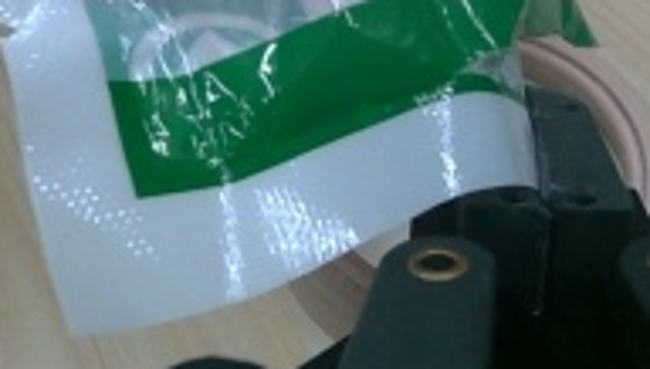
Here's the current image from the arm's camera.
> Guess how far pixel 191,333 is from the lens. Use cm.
22.5 centimetres
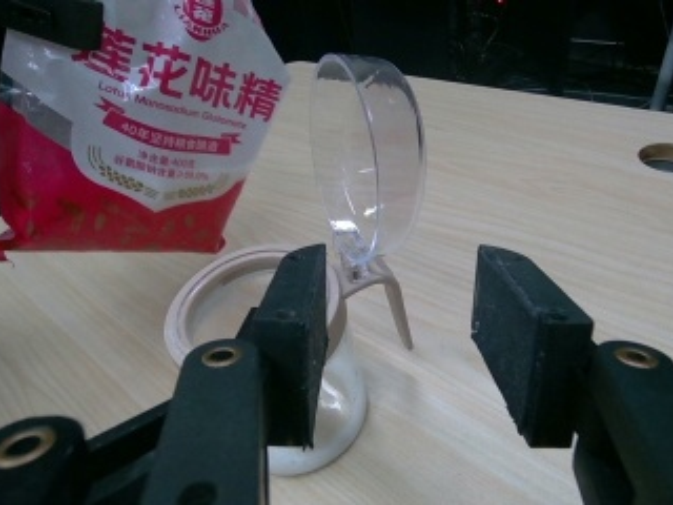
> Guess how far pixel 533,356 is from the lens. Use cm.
7.2 centimetres
